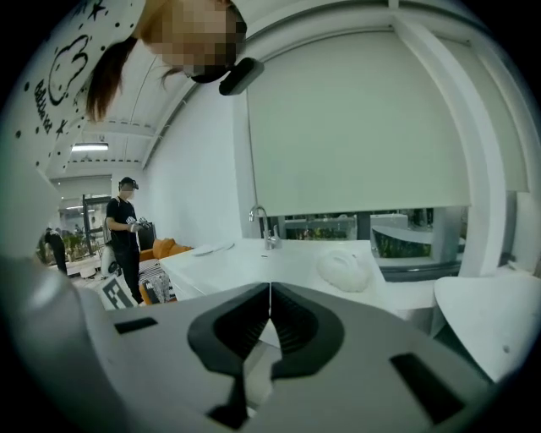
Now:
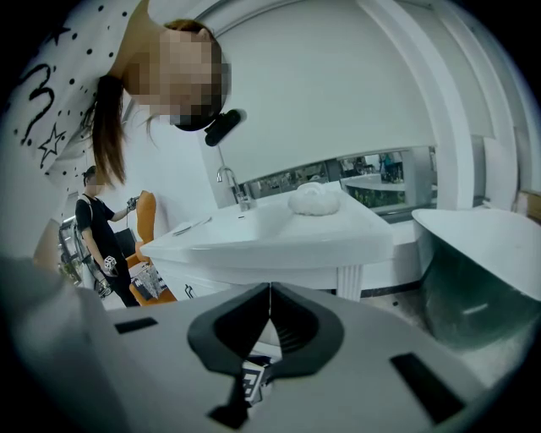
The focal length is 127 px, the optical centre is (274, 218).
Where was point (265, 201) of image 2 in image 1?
[291, 245]
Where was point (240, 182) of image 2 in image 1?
[269, 215]
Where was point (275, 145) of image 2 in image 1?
[309, 186]
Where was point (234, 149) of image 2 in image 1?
[268, 182]
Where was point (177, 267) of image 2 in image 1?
[193, 296]
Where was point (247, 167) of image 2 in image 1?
[278, 202]
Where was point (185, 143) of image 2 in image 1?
[222, 166]
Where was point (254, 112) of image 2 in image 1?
[293, 149]
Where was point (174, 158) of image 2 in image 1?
[209, 177]
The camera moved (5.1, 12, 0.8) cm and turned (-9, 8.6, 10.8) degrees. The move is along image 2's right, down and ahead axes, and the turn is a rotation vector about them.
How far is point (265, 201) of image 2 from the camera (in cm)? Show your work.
Same point in image 1: (291, 245)
Lens distortion: small
With the camera's turn undone = (291, 245) rotated by (9, -8.6, -10.8) degrees = (275, 223)
Disparity in y = 223 - 201 = 22 px
Pixels from centre = 223 - 218 = 5 px
Depth = (focal length * move down - pixels from centre * move ahead) / disparity = (127 * 12 - 5 * 0.8) / 22 = (1524 - 4) / 22 = 1520 / 22 = 69.1 cm
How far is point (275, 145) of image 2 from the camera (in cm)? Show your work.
Same point in image 1: (309, 186)
Lens distortion: too large to triangulate
Depth ≈ 75.3 cm
